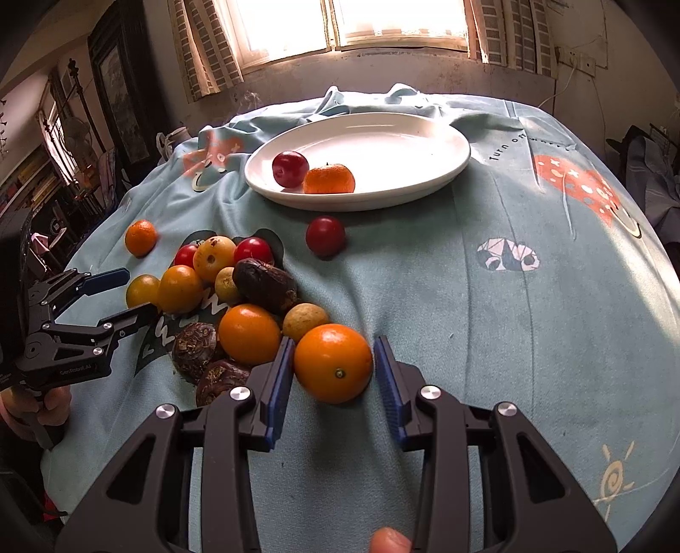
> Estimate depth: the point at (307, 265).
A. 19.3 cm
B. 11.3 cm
A. 19.3 cm
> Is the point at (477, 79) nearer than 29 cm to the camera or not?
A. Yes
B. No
B. No
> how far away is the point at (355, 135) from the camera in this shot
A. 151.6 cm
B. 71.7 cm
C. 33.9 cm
C. 33.9 cm
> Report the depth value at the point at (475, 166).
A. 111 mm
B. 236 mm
B. 236 mm
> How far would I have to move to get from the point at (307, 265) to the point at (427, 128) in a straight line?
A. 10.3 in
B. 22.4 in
A. 10.3 in
